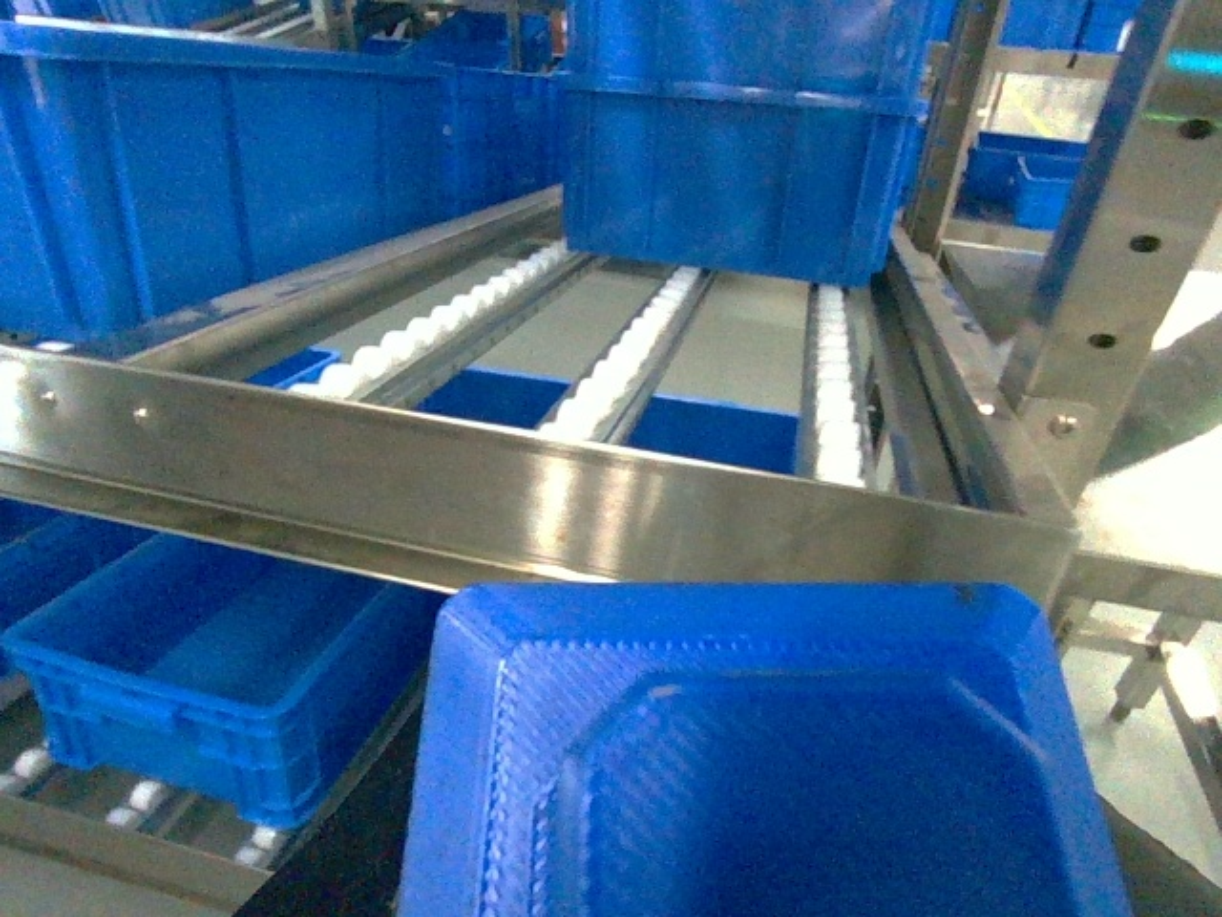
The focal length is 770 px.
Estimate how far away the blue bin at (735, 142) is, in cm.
71.5
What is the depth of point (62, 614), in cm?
79.7
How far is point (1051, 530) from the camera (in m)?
0.30
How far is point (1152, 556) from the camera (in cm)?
48.5
